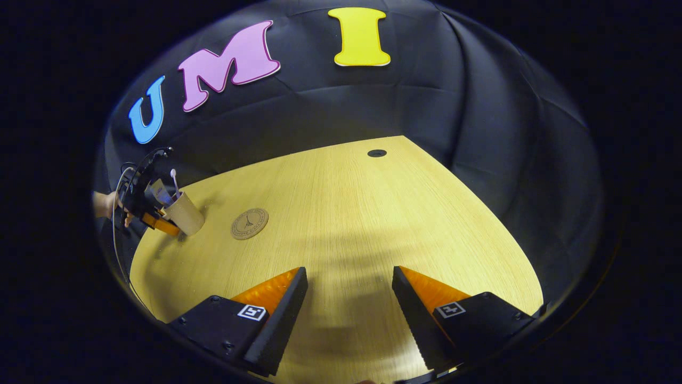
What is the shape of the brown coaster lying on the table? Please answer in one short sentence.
The coaster is round.
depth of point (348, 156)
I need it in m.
Approx. 0.475 m
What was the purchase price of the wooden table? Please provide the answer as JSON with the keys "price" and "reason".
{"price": null, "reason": "The price cannot be determined from the photo."}
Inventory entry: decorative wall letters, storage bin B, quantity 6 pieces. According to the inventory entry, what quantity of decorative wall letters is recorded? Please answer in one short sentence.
The recorded quantity is 6 pieces.
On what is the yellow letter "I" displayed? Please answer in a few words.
On the black fabric backdrop.
